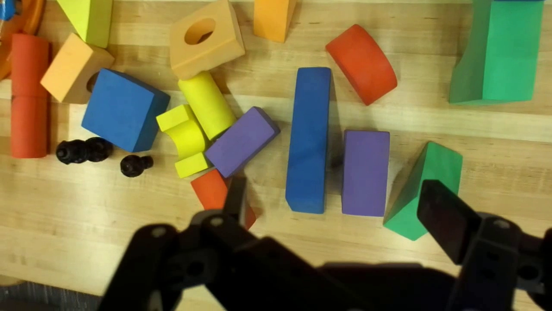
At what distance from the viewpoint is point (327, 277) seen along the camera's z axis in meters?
0.079

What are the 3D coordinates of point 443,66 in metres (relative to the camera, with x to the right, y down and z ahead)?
(0.173, -0.092, 0.327)

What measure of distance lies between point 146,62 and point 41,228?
286 millimetres

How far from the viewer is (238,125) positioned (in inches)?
13.25

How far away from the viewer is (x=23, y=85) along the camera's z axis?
38.7cm

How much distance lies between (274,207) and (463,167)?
0.210m

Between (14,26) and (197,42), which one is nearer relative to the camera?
(197,42)

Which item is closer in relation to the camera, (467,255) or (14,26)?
(467,255)

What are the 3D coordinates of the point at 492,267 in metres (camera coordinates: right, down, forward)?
(0.059, 0.030, 0.086)

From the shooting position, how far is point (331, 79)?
0.349 metres

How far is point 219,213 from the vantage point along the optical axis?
119 mm

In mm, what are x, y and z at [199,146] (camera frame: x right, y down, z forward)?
(-88, -11, 361)

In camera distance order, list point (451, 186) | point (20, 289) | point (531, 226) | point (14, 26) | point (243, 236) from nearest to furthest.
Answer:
point (243, 236) < point (451, 186) < point (531, 226) < point (14, 26) < point (20, 289)

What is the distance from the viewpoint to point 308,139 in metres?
0.319

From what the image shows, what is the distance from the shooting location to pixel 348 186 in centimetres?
28.1

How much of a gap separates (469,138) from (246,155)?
9.23 inches

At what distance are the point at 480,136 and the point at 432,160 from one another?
6.1 cm

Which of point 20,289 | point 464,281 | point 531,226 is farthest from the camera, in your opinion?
point 20,289

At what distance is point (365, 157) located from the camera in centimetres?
27.6

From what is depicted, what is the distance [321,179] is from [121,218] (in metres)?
0.282

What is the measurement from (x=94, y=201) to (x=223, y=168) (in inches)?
8.31

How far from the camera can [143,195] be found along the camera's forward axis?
0.411 m

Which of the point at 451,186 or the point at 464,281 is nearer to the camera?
the point at 464,281
